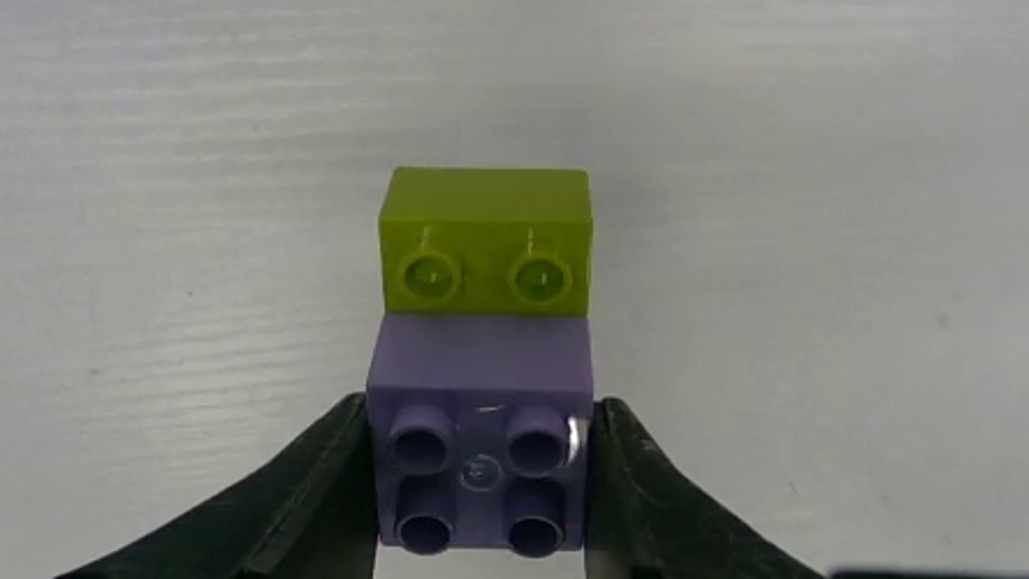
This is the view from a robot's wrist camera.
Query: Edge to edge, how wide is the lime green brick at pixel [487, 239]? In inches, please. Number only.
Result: 1.2
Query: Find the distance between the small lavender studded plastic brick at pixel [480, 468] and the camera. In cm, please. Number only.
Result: 12.7
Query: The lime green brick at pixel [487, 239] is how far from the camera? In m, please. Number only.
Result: 0.132
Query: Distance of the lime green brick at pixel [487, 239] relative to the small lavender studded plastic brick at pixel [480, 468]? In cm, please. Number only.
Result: 3.3
